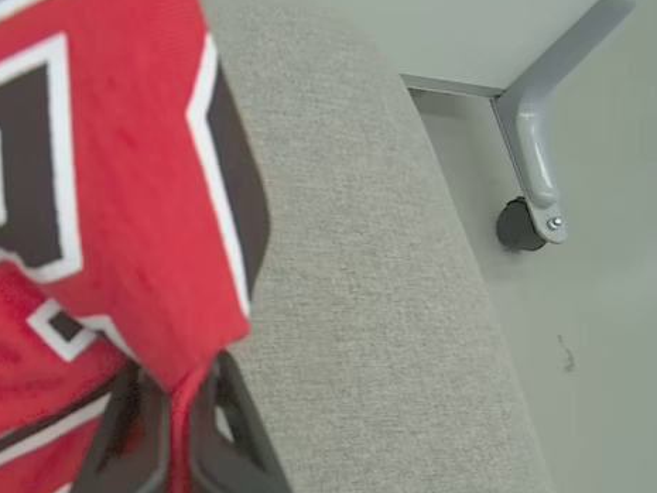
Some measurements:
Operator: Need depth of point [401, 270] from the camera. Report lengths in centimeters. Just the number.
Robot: 30.4
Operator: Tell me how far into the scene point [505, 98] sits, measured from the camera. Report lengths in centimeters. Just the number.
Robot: 88.6
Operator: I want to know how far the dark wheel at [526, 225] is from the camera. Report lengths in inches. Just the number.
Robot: 32.3
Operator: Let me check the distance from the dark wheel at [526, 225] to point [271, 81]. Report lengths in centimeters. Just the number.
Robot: 55.2
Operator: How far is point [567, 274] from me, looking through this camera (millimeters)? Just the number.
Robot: 820
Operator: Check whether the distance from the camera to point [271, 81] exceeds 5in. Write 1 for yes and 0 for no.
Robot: 1
